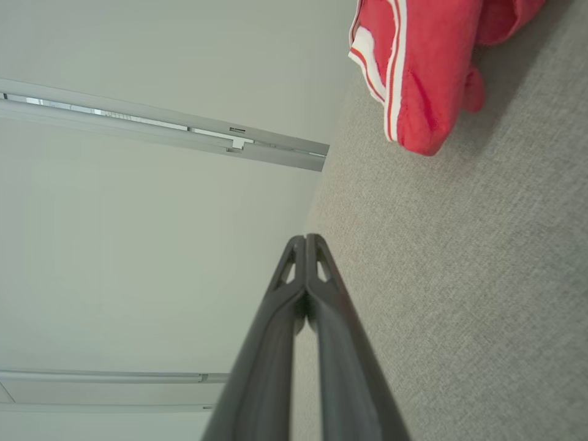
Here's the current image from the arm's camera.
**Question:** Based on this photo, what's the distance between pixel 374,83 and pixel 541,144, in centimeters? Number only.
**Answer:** 10.4

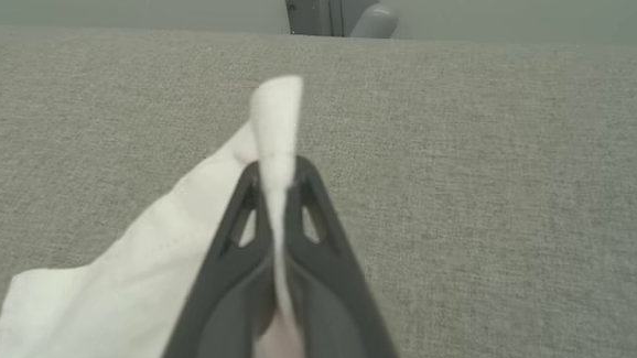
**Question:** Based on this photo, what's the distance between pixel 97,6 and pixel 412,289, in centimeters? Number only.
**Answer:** 55.6

